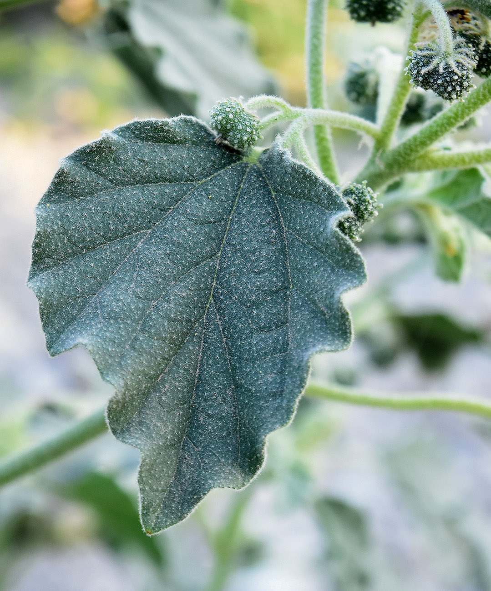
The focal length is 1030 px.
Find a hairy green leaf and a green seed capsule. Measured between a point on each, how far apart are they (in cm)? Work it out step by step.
Hairy green leaf: pixel (192, 297), depth ≈ 11.5 cm
Green seed capsule: pixel (443, 69), depth ≈ 11.4 cm
Offset across the image ≈ 3.8 cm
Depth offset = 11.5 - 11.4 = 0.1 cm
Straight-line distance = sqrt(offset across the image^2 + depth offset^2) = sqrt(3.8^2 + 0.1^2) = 3.8 cm
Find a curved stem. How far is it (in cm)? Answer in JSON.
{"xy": [329, 119], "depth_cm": 12.1}
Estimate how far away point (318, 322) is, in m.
0.111
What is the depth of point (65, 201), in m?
0.116
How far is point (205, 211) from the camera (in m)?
0.118
